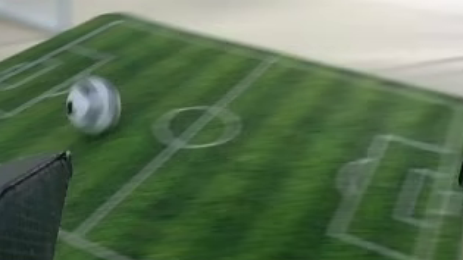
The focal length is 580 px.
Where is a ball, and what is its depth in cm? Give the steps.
Pixel: (94, 102)
Edge pixels: (93, 75), (93, 134)
Apparent size = 134 − 75 = 59 px
Real size ≈ 2.6 cm
Depth = focal length × real size ÷ apparent size = 580 × 2.6 ÷ 59 = 25.6 cm
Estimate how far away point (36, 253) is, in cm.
8.5
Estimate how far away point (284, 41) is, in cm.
34.8
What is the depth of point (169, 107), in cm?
26.7
